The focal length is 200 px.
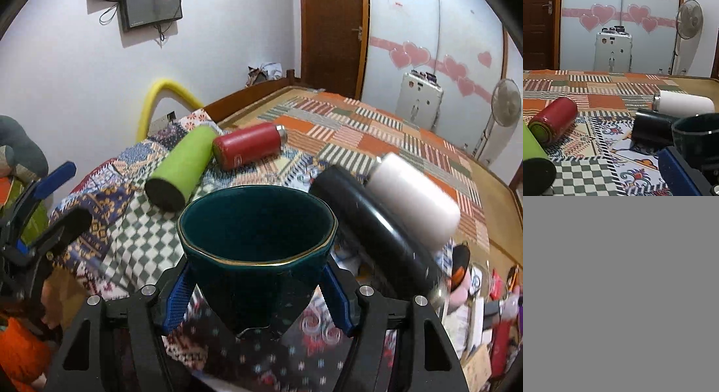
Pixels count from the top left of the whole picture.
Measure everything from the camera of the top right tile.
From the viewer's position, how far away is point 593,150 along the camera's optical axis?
0.337 metres

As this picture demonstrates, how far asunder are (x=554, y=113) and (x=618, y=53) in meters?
1.641

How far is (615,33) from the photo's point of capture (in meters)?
1.910

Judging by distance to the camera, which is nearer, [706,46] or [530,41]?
[706,46]

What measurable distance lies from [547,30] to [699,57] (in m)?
2.008

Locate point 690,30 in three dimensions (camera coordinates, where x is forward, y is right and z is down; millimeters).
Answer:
(1878, 746, -680)

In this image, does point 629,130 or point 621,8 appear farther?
point 621,8

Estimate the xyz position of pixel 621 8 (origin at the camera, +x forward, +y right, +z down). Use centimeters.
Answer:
(210.9, 4.7, -101.8)

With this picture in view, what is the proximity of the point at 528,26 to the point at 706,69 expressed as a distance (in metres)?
2.343

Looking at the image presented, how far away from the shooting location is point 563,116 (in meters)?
0.345

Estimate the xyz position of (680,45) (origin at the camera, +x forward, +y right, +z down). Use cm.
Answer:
(222.5, 72.7, -60.7)

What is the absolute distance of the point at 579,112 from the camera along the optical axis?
0.847 meters

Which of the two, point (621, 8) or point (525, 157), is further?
point (621, 8)

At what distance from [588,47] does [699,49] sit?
1285mm

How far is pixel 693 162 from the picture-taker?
16.2 centimetres

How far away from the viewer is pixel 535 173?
20.7 cm

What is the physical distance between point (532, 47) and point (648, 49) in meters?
1.606

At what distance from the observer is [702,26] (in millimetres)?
1944

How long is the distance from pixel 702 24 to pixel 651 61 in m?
0.797

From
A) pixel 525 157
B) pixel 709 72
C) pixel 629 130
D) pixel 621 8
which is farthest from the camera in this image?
pixel 621 8

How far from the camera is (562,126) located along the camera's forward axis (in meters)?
0.332

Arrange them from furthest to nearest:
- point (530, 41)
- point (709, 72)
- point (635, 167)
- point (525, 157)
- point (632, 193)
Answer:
point (530, 41) → point (709, 72) → point (635, 167) → point (632, 193) → point (525, 157)

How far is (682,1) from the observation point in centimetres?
223.0
